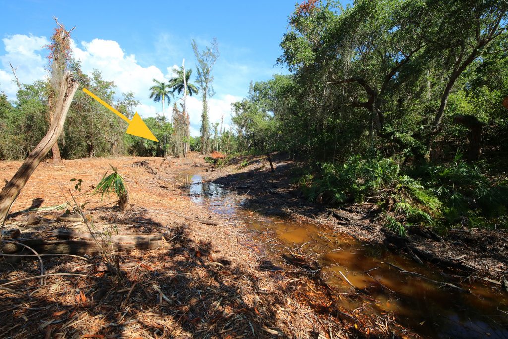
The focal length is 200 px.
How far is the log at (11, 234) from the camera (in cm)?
251.8
